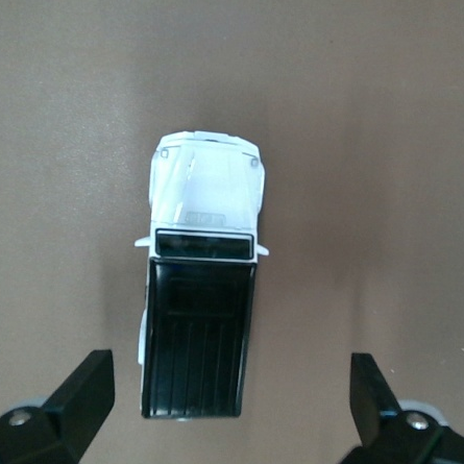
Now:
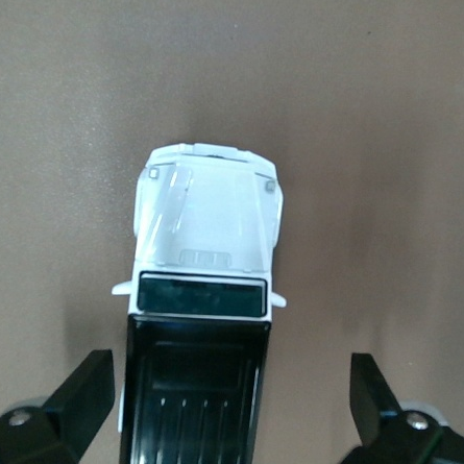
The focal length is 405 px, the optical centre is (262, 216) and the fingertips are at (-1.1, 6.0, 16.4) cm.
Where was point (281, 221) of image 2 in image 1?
[263, 192]
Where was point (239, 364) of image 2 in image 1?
[233, 295]
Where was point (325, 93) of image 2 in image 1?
[298, 90]
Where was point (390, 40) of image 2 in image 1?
[348, 47]
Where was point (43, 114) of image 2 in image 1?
[72, 110]
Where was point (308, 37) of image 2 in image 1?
[282, 45]
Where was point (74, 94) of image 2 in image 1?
[97, 94]
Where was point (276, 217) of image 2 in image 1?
[260, 187]
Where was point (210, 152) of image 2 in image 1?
[207, 137]
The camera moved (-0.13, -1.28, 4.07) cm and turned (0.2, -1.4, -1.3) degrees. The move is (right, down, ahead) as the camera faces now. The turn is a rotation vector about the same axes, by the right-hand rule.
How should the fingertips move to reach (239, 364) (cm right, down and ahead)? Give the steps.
Same point in image 1: (233, 295)
Lens distortion: small
Without the rotation = (233, 295) rotated by (-0.2, 1.4, 1.3) degrees = (241, 296)
Disparity in y = 296 - 364 = -68 px
Pixels from centre = 296 - 216 = 80 px
Depth = (focal length * move down - pixels from centre * move ahead) / disparity = (405 * (-1.28) - 80 * 4.07) / (-68) = (-518.4 - 325.6) / (-68) = -844 / (-68) = 12.4 cm
Right of the camera = (x - centre x) * depth / focal length = (239 - 262) * 12.4 / 405 = -0.7 cm
Down from the camera = (y - centre y) * depth / focal length = (364 - 216) * 12.4 / 405 = 4.5 cm
From the fingertips = (right, down, depth) - fingertips = (-0.7, 4.5, 12.4) - (-1.1, 6.0, 16.4) = (0.4, -1.5, -4.0) cm
If I closed now, would that point be between the fingertips? no
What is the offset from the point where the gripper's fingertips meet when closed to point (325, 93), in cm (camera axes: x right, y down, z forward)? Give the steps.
Same point in image 1: (298, 90)
Lens distortion: small, but the parallax is too slight for a reliable depth
Estimated depth: about 16.3 cm
Right of the camera = (x - centre x) * depth / focal length = (325 - 262) * 16.3 / 405 = 2.5 cm
Down from the camera = (y - centre y) * depth / focal length = (93 - 216) * 16.3 / 405 = -5.0 cm
From the fingertips = (right, down, depth) - fingertips = (2.5, -5.0, 16.3) - (-1.1, 6.0, 16.4) = (3.6, -11.0, -0.1) cm
If I closed now, would that point be between the fingertips? no
